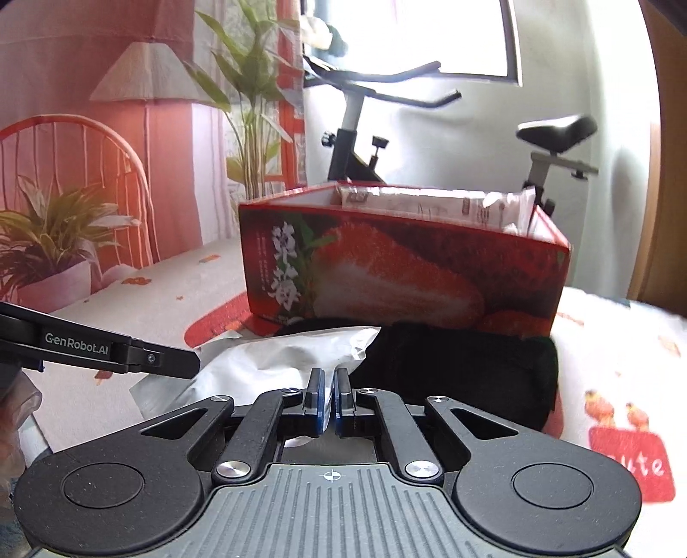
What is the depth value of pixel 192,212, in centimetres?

About 61.1 centimetres

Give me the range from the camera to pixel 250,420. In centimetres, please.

About 7.7 centimetres

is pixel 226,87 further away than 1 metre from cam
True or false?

False

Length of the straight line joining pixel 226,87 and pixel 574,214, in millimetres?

About 1157 millimetres

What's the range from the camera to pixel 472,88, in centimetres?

About 88.2 centimetres

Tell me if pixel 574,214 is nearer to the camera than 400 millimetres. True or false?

False

